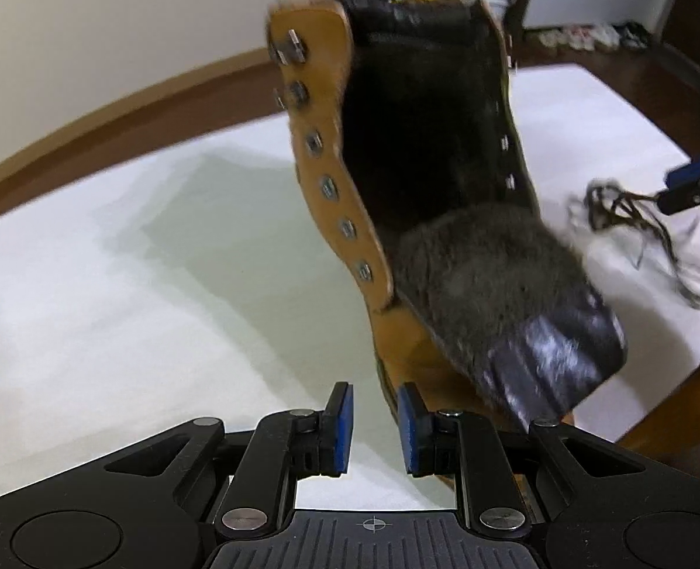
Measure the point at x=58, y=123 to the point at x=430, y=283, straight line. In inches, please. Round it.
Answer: Looks like 67 inches.
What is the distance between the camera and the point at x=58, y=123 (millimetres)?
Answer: I'd estimate 1294 millimetres.
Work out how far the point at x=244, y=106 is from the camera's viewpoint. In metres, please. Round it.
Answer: I'd say 1.44 metres.
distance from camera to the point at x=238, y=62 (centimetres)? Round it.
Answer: The camera is 155 centimetres from the point at x=238, y=62.
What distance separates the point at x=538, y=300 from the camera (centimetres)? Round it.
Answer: About 17 centimetres.
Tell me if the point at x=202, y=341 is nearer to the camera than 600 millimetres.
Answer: Yes.
